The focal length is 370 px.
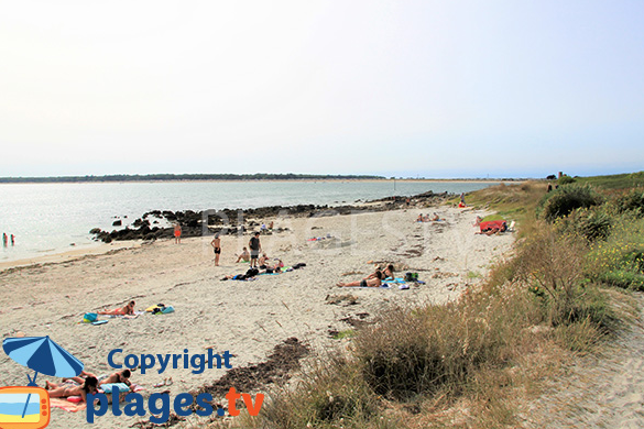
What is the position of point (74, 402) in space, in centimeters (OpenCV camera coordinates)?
(-353, 267, 522)

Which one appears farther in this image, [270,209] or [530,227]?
[270,209]

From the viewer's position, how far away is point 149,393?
5.39 metres

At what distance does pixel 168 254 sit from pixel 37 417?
16083 millimetres

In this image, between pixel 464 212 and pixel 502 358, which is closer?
pixel 502 358

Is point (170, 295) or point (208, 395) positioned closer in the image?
point (208, 395)

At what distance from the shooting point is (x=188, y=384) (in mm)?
5618

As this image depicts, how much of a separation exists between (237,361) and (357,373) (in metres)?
2.94

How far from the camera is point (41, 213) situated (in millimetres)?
51595

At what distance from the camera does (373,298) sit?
9.31m

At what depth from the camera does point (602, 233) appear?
30.5 ft

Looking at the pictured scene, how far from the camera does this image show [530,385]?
12.0 feet

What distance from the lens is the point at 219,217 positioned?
39729 millimetres

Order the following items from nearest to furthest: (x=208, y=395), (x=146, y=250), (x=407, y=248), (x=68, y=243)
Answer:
(x=208, y=395) < (x=407, y=248) < (x=146, y=250) < (x=68, y=243)

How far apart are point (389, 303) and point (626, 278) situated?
4430 mm

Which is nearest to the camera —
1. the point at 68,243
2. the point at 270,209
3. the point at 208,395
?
the point at 208,395

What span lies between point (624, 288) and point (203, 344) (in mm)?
7620

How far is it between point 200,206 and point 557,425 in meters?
60.3

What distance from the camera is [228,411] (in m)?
4.68

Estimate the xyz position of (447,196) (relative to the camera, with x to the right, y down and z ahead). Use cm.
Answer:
(1816, -261, 5331)

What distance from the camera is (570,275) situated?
17.3ft

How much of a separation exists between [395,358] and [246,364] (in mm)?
2912

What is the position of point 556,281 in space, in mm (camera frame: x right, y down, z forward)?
(3507, 999, 5516)
